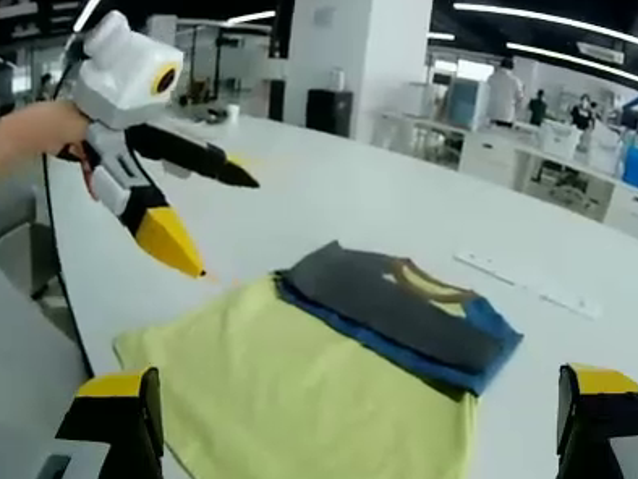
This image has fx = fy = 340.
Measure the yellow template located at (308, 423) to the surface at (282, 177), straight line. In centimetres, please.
72.3 cm
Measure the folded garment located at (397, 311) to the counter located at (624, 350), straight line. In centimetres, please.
37.3 cm
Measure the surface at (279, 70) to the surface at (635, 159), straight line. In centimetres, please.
349.1 cm
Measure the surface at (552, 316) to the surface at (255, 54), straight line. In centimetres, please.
700.2 cm
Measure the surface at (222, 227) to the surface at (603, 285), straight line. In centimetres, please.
76.5 cm
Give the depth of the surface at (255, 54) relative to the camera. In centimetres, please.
607.0 cm
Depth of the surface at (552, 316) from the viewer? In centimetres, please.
43.6 cm
